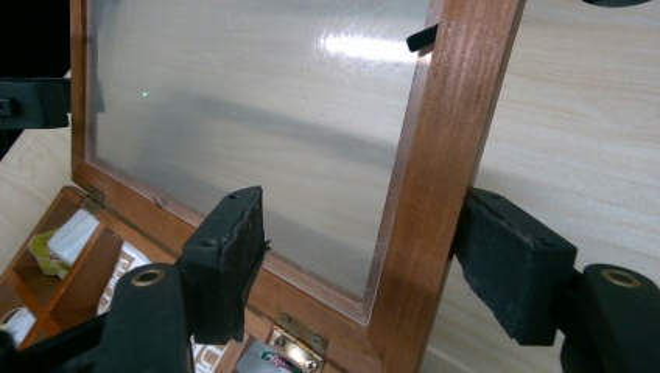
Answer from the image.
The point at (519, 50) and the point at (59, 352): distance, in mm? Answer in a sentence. The distance from the point at (519, 50) to the point at (59, 352) is 235 millimeters.
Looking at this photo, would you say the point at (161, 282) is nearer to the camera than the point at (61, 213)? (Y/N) Y.
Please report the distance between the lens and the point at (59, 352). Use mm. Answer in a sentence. From the look of it, the point at (59, 352) is 60 millimeters from the camera.
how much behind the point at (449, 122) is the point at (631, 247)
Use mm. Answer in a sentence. The front-to-back separation from the point at (449, 122) back to the point at (631, 247) is 58 millimeters.
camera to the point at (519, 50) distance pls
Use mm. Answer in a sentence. From the look of it, the point at (519, 50) is 195 millimeters from the camera.
